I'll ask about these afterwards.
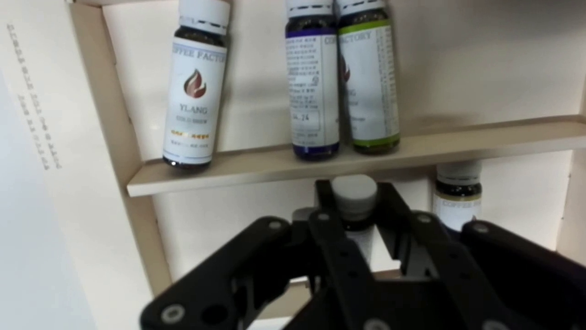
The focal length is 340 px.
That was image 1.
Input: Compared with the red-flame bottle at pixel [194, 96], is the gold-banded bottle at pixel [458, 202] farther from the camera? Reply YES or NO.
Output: YES
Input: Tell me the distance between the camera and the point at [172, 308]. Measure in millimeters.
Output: around 82 millimetres
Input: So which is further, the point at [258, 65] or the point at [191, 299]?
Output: the point at [258, 65]
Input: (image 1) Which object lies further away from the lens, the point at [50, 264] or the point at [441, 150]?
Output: the point at [50, 264]
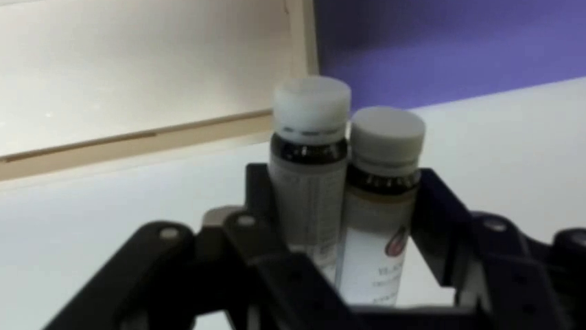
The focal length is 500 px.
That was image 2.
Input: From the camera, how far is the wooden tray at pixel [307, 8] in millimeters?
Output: around 245 millimetres
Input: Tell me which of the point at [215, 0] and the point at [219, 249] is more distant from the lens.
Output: the point at [215, 0]
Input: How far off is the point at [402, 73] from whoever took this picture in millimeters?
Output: around 298 millimetres
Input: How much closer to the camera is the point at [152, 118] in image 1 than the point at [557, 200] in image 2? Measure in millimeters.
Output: 194 millimetres
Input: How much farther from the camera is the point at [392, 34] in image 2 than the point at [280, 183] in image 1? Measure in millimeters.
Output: 95 millimetres
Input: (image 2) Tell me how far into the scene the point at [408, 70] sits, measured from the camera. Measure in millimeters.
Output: around 298 millimetres
